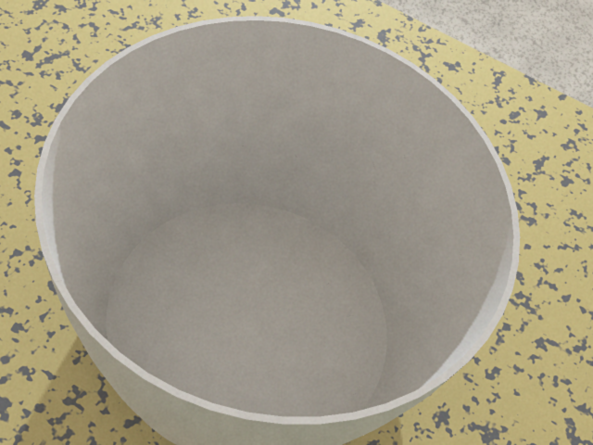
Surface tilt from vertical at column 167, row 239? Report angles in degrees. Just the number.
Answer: 90
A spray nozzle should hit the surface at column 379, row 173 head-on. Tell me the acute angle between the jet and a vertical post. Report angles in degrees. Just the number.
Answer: 78
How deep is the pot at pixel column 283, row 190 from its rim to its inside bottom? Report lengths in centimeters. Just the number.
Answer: 8.5
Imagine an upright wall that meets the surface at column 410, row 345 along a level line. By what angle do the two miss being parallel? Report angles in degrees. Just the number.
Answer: 14
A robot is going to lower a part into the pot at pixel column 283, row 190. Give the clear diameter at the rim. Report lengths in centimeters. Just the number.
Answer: 13.8
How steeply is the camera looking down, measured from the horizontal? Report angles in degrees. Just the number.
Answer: 56
